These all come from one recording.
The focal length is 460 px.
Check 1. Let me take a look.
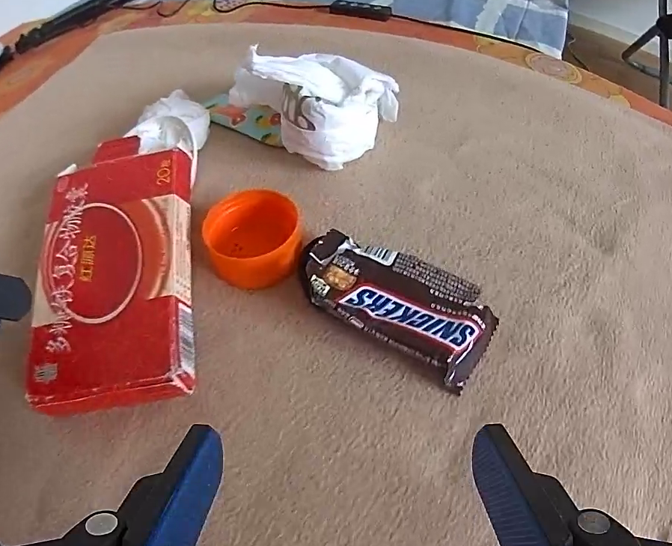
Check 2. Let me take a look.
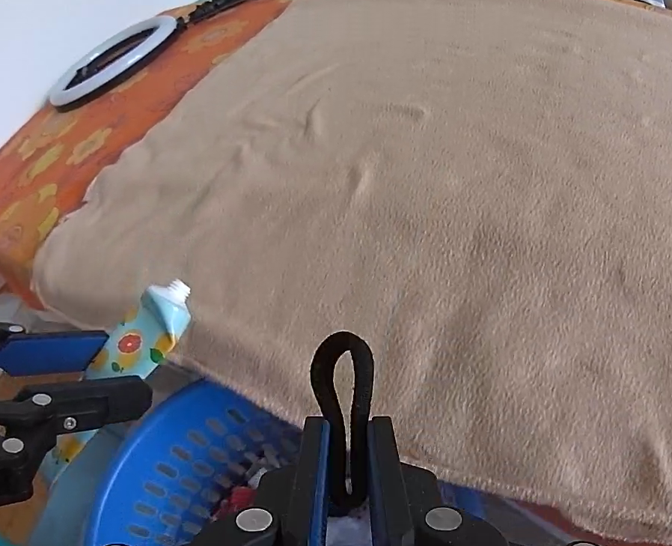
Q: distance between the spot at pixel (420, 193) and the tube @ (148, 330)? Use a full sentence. The real-world distance between the spot at pixel (420, 193) and the tube @ (148, 330) is approximately 16.3 centimeters.
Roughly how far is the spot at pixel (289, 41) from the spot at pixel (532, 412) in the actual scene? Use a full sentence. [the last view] As the crow flies, the spot at pixel (289, 41) to the spot at pixel (532, 412) is 44.4 centimeters.
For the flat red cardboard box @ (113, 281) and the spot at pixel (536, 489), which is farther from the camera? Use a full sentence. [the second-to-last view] Comparing the spot at pixel (536, 489) and the flat red cardboard box @ (113, 281), the more distant object is the flat red cardboard box @ (113, 281).
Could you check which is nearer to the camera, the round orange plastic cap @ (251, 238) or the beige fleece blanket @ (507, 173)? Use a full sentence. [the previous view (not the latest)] The round orange plastic cap @ (251, 238) and the beige fleece blanket @ (507, 173) differ in depth, and the closer of them is the round orange plastic cap.
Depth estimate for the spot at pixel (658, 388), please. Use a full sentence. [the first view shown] The z-distance from the camera to the spot at pixel (658, 388) is 17.3 centimeters.
